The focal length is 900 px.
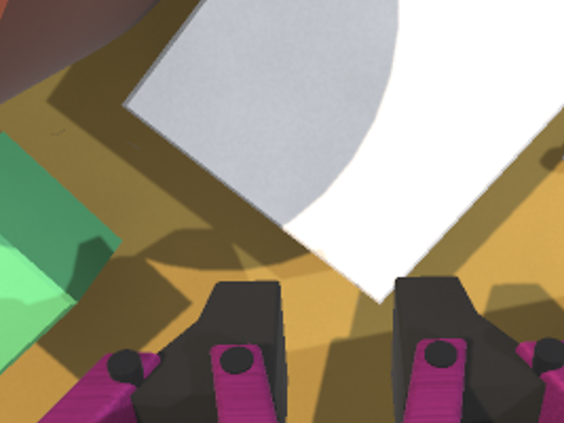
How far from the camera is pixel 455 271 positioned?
18.3 centimetres

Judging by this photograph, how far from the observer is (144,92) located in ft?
0.51

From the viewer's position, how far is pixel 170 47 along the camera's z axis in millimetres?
152

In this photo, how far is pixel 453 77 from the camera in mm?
148
